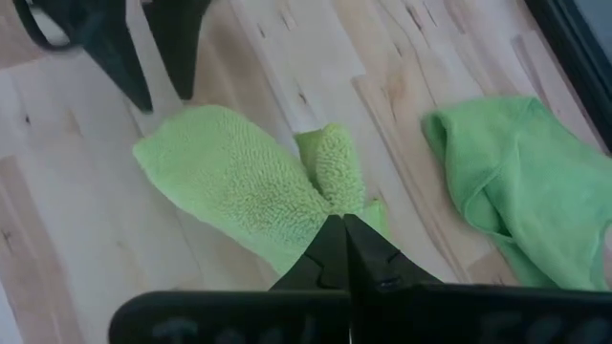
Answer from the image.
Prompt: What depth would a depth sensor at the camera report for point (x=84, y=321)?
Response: Around 237 mm.

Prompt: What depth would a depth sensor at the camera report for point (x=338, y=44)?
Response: Around 313 mm.

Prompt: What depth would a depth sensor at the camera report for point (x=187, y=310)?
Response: Around 35 mm.

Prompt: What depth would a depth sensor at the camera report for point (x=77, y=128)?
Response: Around 260 mm.

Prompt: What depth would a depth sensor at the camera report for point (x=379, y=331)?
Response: Around 64 mm.

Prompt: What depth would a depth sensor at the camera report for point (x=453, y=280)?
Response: Around 292 mm.

